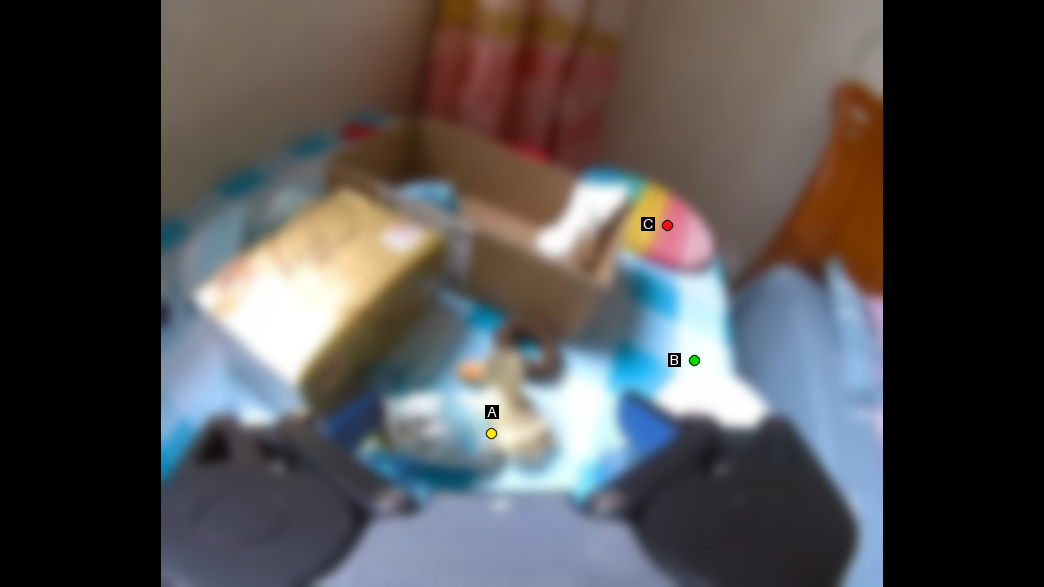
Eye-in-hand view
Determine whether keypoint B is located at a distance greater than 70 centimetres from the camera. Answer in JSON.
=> {"answer": false}
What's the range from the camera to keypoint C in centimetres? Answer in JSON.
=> {"answer_cm": 44.0}
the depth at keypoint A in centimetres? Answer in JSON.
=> {"answer_cm": 18.1}
